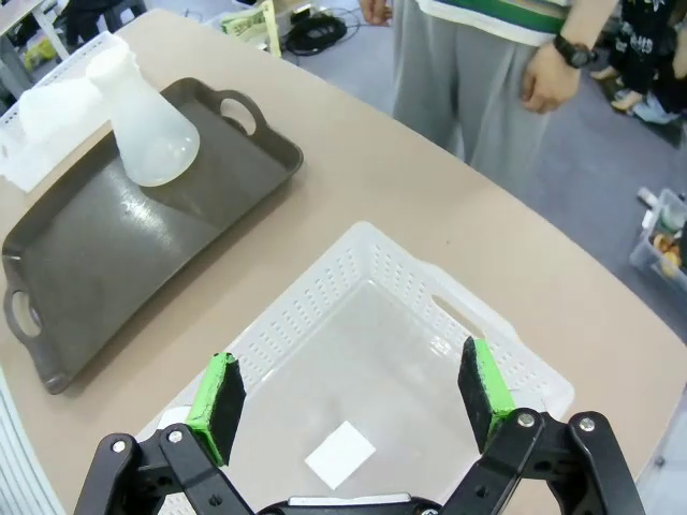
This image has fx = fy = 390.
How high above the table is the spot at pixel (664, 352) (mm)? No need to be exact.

0 mm.

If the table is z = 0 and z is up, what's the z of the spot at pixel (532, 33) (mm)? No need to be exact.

36 mm.

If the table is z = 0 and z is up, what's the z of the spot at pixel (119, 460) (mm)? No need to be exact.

258 mm.

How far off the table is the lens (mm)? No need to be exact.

340 mm.

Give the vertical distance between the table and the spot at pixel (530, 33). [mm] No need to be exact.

35 mm.

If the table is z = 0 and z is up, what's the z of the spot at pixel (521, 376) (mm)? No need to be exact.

54 mm.

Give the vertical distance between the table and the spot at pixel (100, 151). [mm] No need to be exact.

22 mm.

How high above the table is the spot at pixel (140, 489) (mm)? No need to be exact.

248 mm.

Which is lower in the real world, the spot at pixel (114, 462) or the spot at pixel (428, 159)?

The spot at pixel (428, 159).

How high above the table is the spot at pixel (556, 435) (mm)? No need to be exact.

241 mm.

